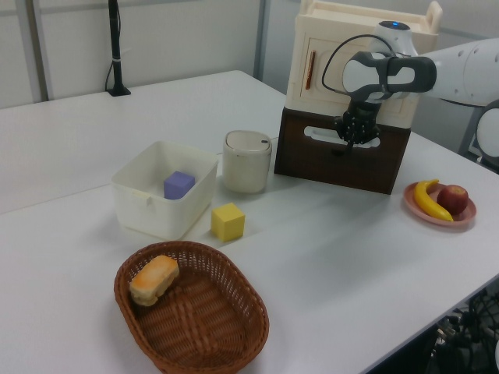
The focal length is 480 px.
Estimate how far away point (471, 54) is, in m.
0.77
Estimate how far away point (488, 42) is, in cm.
75.5
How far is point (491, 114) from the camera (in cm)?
66.4
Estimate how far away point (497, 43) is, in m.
0.74
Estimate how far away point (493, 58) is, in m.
0.72
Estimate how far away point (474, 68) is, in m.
0.75
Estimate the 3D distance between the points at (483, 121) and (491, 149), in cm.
4.5
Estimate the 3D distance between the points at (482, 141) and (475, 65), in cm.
14.5
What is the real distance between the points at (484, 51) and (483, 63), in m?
0.02
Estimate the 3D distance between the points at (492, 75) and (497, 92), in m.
0.03
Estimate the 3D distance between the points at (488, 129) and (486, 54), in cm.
14.8
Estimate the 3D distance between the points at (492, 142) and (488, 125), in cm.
2.4
